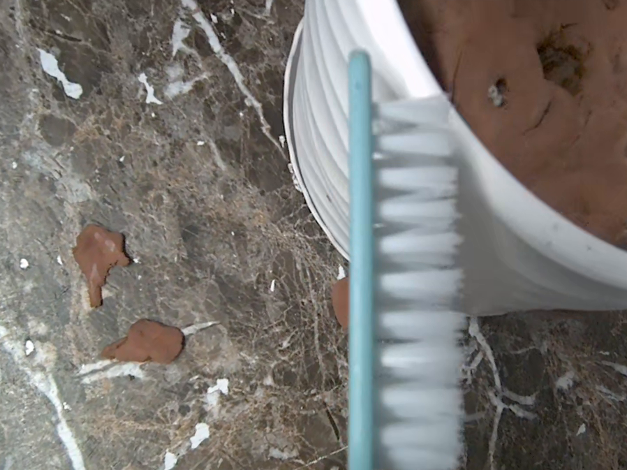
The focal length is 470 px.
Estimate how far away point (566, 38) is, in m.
0.16
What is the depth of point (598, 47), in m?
0.16
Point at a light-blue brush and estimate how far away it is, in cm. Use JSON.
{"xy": [408, 325], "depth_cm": 8.3}
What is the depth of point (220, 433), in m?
0.25
